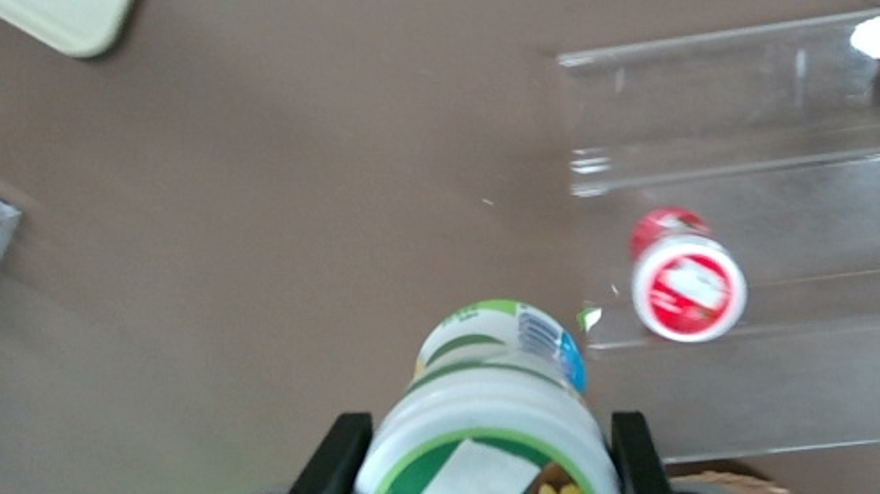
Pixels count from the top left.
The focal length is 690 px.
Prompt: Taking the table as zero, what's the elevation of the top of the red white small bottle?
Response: about 0.173 meters

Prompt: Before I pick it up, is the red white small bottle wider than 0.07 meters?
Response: nope

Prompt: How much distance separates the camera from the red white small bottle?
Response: about 0.356 meters

